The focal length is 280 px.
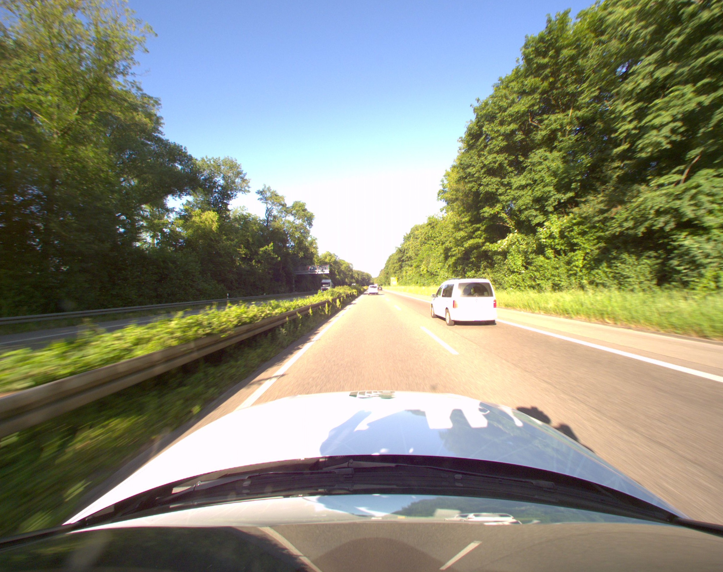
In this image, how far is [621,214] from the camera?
13.2 metres

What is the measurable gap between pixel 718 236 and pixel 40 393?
1715 centimetres

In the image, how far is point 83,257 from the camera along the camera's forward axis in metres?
18.8

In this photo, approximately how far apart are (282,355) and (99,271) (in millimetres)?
21287

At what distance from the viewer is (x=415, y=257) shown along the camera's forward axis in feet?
223

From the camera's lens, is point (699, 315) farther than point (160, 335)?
Yes

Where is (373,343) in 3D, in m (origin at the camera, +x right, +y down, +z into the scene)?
(0.32, 1.52, 7.41)

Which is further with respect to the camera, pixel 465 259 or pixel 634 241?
pixel 465 259

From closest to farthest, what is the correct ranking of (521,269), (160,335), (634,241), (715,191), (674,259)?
(160,335), (715,191), (674,259), (634,241), (521,269)

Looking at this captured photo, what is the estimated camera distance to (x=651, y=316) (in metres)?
8.40

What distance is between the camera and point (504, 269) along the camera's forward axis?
24.8 m

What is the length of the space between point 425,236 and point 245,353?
65129mm

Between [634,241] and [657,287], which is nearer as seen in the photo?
[657,287]

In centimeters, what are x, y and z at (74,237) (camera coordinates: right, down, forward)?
(-1746, -292, 1744)

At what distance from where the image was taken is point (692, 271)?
10.2m

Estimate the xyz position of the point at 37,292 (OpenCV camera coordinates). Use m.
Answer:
(-18.31, 0.39, 16.26)

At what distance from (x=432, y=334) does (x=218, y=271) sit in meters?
35.4

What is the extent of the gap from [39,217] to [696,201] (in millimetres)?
34282

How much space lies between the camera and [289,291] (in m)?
66.9

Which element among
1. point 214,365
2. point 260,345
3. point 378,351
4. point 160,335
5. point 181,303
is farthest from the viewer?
point 181,303

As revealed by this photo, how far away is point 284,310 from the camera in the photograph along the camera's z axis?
9.00 m

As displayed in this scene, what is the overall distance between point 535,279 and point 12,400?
80.4ft

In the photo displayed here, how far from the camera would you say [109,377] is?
302 centimetres
